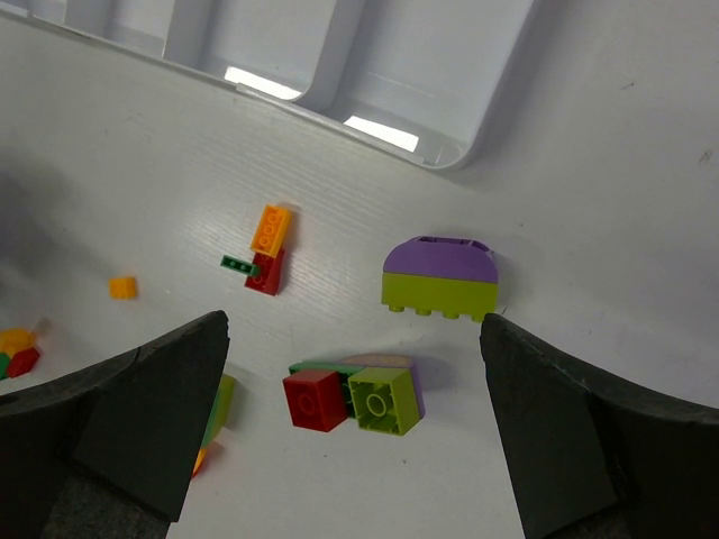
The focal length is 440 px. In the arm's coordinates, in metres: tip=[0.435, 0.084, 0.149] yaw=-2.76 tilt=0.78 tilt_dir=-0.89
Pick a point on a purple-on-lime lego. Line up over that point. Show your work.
Purple-on-lime lego: at (440, 271)
Spot straight below the gripper: (412, 276)
Gap right in the picture ≈ 0.015 m
Gap up in the picture ≈ 0.004 m
Picture right, in the arm's axes = (cos(yaw), sin(yaw)) = (cos(-2.76), sin(-2.76)) = (-0.928, -0.372)
Picture up, in the arm's axes = (-sin(yaw), cos(yaw)) = (0.372, -0.928)
Move = gap right × picture right + gap up × picture up = 0.015 × (-0.928, -0.372) + 0.004 × (0.372, -0.928) = (-0.012, -0.009) m
New position = tip + move = (0.435, 0.084) + (-0.012, -0.009) = (0.423, 0.075) m
Length of the move = √((-0.012)² + (-0.009)²) = 0.015 m
Lined up before moving (within 0.02 m)? 0.015 < 0.02, so yes
